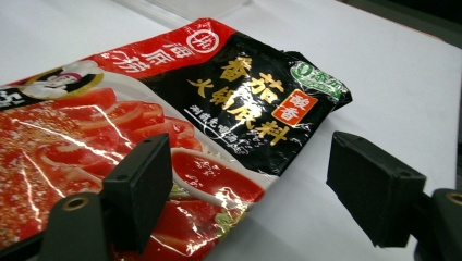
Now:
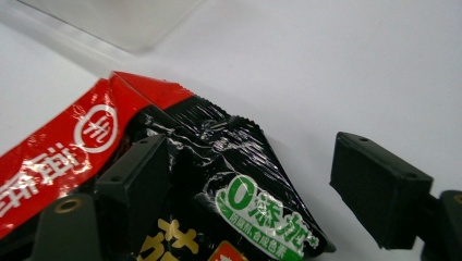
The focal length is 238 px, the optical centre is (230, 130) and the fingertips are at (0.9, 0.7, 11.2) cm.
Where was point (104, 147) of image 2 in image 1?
[208, 50]
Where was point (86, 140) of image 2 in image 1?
[195, 46]
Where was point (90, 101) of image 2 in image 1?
[197, 26]
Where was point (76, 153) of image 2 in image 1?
[191, 50]
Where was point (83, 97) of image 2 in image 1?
[190, 25]
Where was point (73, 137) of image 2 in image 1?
[186, 43]
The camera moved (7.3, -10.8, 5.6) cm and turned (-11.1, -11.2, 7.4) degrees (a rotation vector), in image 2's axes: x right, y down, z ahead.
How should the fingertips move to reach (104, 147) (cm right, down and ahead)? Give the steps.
Match in image 1: (208, 50)
Lens distortion: small
Corrected for the turn = (208, 50) rotated by (11.1, 11.2, -7.4) degrees = (241, -4)
Parallax in y = -4 - 147 = -151 px
Pixels from centre = -4 - 130 = -134 px
Depth = (focal length · move down - pixels from centre · move ahead) / parallax = (238 · (-10.8) - (-134) · 5.6) / (-151) = (-2570.4 - (-750.4)) / (-151) = -1820 / (-151) = 12.1 cm
Right of the camera = (x - centre x) · depth / focal length = (104 - 230) · 12.1 / 238 = -6.4 cm
Down from the camera = (y - centre y) · depth / focal length = (147 - 130) · 12.1 / 238 = 0.9 cm
From the fingertips = (right, down, depth) - fingertips = (-6.4, 0.9, 12.1) - (0.9, 0.7, 11.2) = (-7.3, 0.2, 0.9) cm
Between the fingers? no
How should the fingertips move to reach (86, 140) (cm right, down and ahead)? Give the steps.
Match in image 1: (195, 46)
Lens distortion: small
Corrected for the turn = (195, 46) rotated by (11.1, 11.2, -7.4) degrees = (226, -6)
Parallax in y = -6 - 140 = -146 px
Pixels from centre = -6 - 130 = -136 px
Depth = (focal length · move down - pixels from centre · move ahead) / parallax = (238 · (-10.8) - (-136) · 5.6) / (-146) = (-2570.4 - (-761.6)) / (-146) = -1808.8 / (-146) = 12.4 cm
Right of the camera = (x - centre x) · depth / focal length = (86 - 230) · 12.4 / 238 = -7.5 cm
Down from the camera = (y - centre y) · depth / focal length = (140 - 130) · 12.4 / 238 = 0.5 cm
From the fingertips = (right, down, depth) - fingertips = (-7.5, 0.5, 12.4) - (0.9, 0.7, 11.2) = (-8.4, -0.2, 1.2) cm
Between the fingers? no
